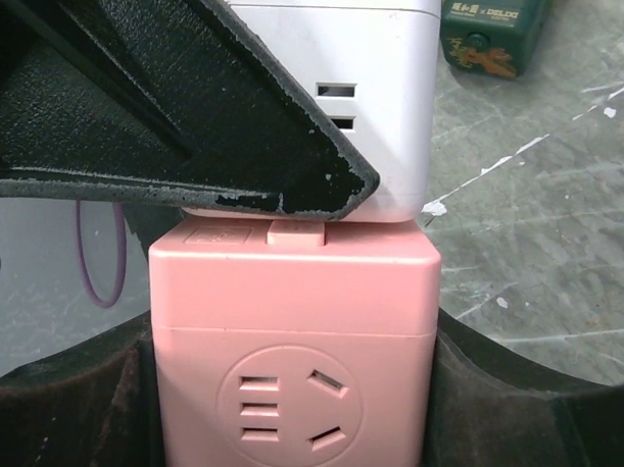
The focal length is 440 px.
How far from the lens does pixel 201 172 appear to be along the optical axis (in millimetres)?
86

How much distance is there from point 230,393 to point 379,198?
51 mm

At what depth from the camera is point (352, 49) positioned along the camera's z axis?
88 mm

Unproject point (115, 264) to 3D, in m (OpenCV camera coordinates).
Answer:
(-0.197, 0.031, 0.447)

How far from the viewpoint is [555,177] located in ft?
0.962

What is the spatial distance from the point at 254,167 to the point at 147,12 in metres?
0.032

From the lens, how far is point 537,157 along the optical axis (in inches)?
11.77

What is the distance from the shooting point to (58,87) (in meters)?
0.082

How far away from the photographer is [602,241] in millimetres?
278

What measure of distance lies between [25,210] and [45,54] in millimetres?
524

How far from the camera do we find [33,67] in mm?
81

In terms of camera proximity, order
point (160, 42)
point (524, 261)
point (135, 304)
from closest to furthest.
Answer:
point (160, 42) < point (524, 261) < point (135, 304)

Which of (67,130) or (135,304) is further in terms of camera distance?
(135,304)

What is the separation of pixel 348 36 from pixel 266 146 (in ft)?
0.092

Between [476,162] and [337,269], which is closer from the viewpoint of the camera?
[337,269]

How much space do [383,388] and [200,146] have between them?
6.1 centimetres

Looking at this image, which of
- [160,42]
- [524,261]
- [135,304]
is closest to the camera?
[160,42]

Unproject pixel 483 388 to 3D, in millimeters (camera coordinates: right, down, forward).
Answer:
(27, 24, 68)

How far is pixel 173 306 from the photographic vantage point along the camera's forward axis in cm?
8.9

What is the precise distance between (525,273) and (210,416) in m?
0.261

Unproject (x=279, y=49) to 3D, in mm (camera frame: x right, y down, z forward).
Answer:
(-6, -37, 89)

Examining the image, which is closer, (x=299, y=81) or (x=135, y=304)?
(x=299, y=81)

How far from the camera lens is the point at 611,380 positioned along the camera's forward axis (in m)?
0.268
